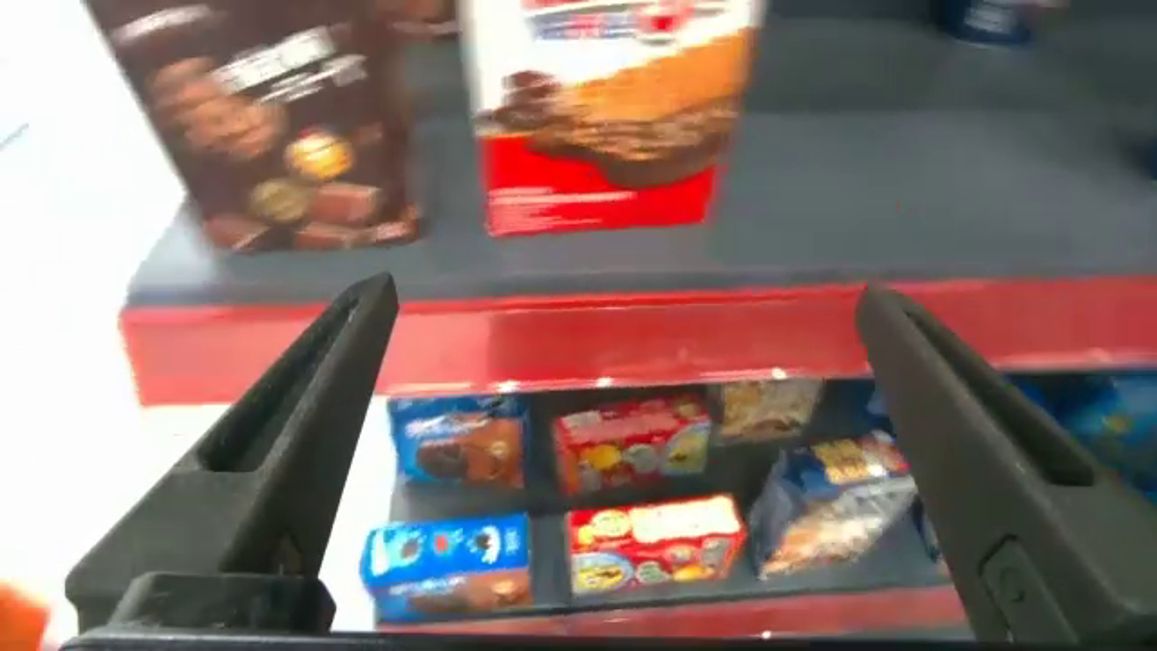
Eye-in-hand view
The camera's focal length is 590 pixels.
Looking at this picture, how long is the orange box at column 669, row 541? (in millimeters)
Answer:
145 mm
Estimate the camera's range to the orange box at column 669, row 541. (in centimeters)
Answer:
47.9 cm
